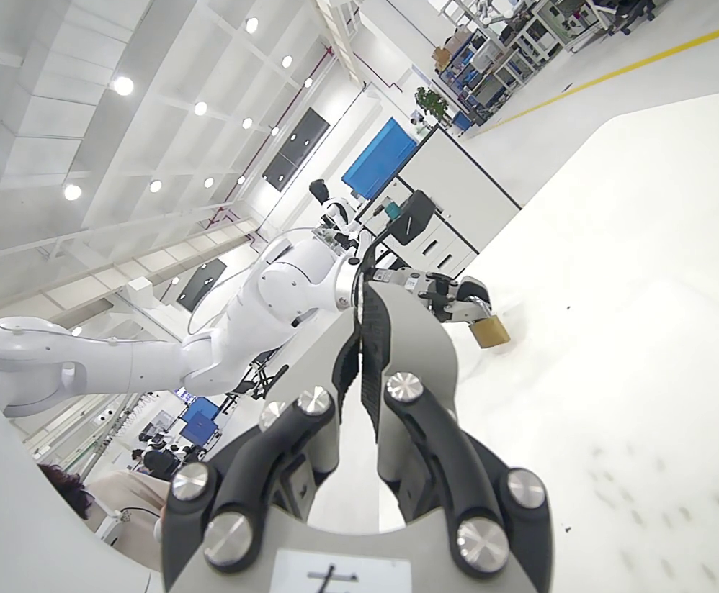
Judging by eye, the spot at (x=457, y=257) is 217.5 cm from the camera.
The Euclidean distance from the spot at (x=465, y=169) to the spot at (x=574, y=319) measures 201.2 cm.
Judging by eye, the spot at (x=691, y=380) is 21.4 cm from the camera.
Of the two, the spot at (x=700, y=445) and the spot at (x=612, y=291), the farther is the spot at (x=612, y=291).
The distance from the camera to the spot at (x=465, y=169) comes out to 214.0 cm.
